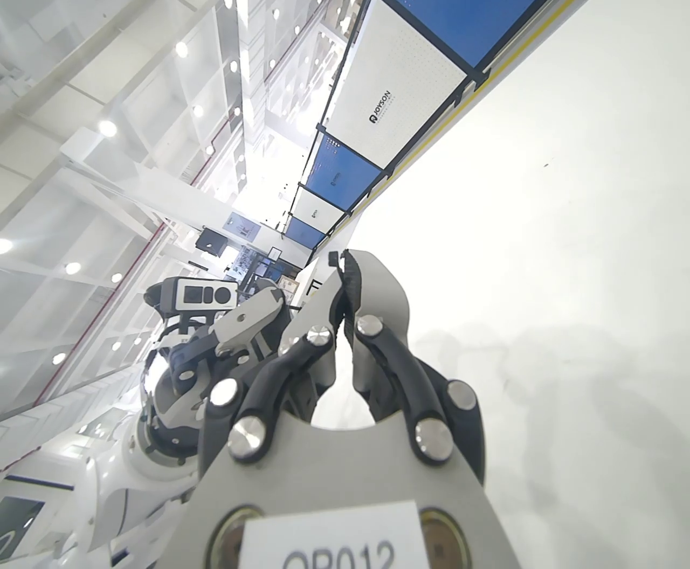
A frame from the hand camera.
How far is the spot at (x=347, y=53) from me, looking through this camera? It's about 211.6 centimeters away.
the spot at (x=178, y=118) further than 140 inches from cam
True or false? True.
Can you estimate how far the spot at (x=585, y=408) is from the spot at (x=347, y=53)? roughly 281.2 centimeters
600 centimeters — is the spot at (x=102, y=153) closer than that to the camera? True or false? True.
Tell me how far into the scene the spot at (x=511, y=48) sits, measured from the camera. Somewhere near 167.0 centimeters.
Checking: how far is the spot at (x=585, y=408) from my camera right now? Estimated at 11.5 centimeters.
